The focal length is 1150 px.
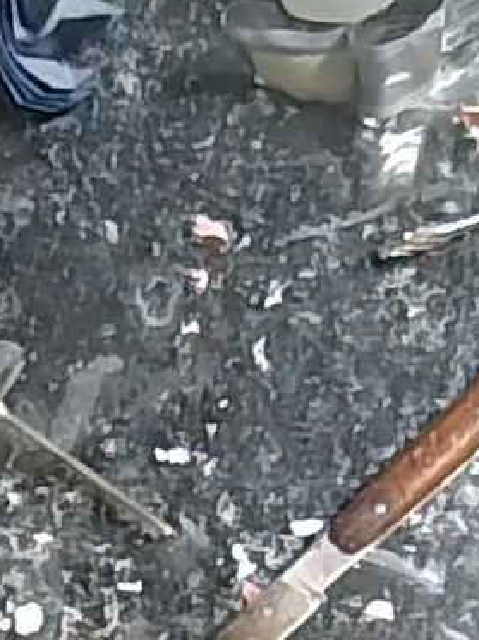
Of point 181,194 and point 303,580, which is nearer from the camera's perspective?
point 303,580

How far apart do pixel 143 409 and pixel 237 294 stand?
3.3 centimetres

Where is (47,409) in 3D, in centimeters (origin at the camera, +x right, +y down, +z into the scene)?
(-4.0, 1.9, 24.0)

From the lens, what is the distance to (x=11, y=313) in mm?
251

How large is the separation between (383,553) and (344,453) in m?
0.022

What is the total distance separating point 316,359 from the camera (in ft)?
0.794

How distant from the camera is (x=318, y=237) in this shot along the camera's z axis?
25.4cm

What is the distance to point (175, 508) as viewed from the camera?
229mm

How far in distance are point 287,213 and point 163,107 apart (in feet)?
0.133

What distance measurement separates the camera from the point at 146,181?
0.263 metres

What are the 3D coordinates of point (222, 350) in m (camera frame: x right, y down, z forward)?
(-0.004, 0.007, 0.244)

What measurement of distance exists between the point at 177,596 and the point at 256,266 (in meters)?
0.073

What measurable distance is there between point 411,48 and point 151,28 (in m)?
0.068

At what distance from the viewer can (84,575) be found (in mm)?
225

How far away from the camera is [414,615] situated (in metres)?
0.218

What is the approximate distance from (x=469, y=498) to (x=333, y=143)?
88 mm

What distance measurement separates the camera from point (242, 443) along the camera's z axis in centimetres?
23.5

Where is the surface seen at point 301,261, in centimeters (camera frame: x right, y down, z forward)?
(1.3, -1.3, 25.2)

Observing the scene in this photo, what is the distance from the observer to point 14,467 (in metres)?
0.235

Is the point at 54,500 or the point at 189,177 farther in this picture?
the point at 189,177

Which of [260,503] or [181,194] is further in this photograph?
[181,194]
